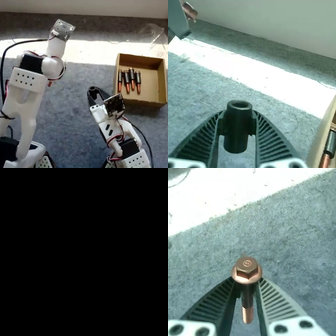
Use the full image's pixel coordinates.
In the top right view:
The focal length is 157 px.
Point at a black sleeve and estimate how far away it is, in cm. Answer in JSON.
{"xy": [238, 130], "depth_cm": 11.7}
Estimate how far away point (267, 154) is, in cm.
8.2
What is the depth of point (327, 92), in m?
0.320
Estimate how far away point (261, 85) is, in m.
0.319
